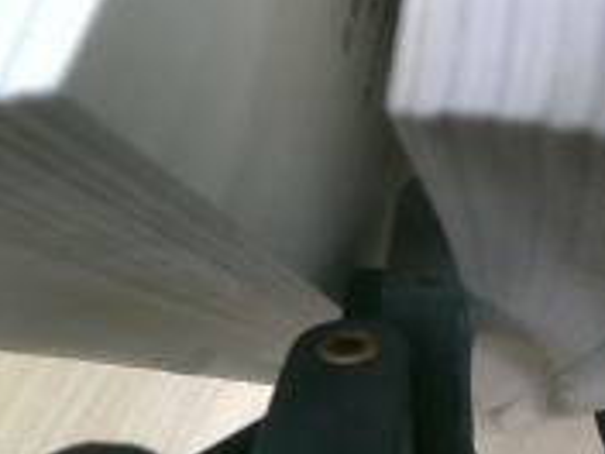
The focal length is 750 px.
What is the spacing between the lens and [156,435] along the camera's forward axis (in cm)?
24.7

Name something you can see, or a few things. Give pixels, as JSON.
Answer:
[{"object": "book", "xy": [579, 29]}]

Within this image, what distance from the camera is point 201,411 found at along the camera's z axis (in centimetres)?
24.5

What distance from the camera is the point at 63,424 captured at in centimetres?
25.6

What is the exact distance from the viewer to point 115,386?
0.254m

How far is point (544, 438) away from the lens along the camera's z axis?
0.212 m

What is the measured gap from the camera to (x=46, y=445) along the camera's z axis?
25.6 centimetres
